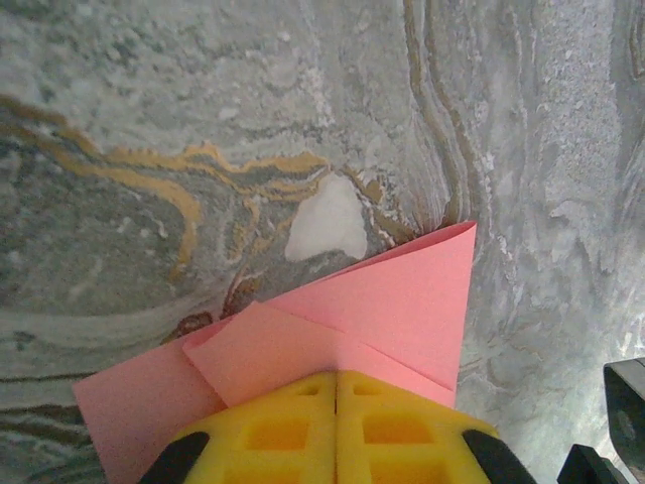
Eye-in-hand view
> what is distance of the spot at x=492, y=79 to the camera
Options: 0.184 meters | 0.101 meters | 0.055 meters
0.101 meters
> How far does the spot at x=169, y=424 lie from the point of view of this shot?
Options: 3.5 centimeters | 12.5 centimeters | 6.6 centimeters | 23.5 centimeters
6.6 centimeters
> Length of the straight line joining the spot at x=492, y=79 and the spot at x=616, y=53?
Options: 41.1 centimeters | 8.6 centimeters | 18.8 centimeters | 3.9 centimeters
8.6 centimeters
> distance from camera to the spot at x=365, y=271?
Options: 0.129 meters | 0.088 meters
0.088 meters
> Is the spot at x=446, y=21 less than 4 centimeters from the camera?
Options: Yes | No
No
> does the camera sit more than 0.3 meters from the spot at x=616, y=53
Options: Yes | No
No
